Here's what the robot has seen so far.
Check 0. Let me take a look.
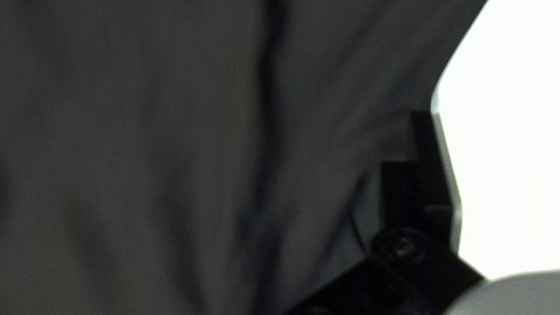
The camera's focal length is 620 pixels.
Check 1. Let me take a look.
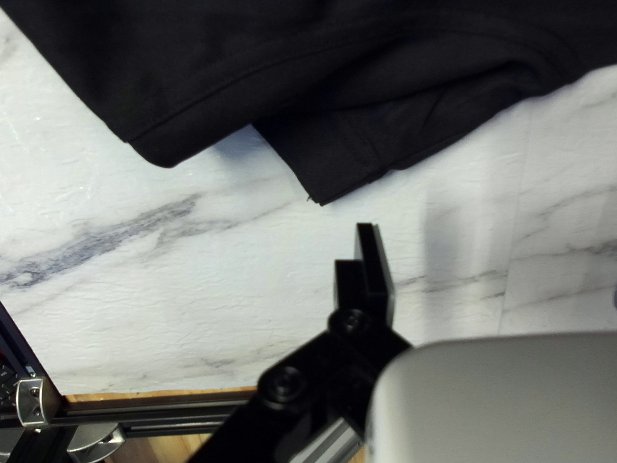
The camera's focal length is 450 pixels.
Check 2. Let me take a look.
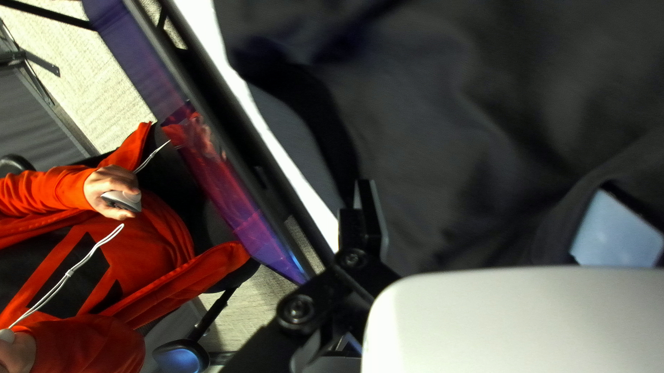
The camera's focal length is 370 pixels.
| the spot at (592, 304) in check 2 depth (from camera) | 6.9 centimetres. |
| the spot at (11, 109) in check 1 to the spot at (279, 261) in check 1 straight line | 15.4 centimetres. |
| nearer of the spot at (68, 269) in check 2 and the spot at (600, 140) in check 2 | The spot at (600, 140) in check 2. |
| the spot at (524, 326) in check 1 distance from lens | 29.8 centimetres. |
